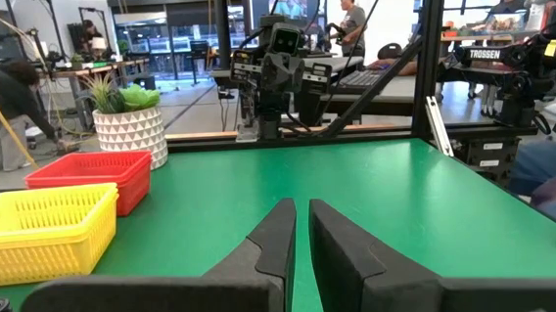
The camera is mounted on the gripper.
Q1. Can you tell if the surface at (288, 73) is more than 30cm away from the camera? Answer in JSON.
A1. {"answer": true}

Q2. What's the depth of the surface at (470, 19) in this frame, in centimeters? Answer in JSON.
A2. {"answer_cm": 420.2}

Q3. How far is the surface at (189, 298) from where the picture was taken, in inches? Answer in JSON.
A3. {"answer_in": 1.4}

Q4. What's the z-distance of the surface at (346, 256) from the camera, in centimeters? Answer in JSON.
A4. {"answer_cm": 6.7}

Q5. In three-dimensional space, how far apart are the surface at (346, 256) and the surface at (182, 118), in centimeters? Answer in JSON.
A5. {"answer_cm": 451.5}

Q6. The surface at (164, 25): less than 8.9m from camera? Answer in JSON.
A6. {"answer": true}

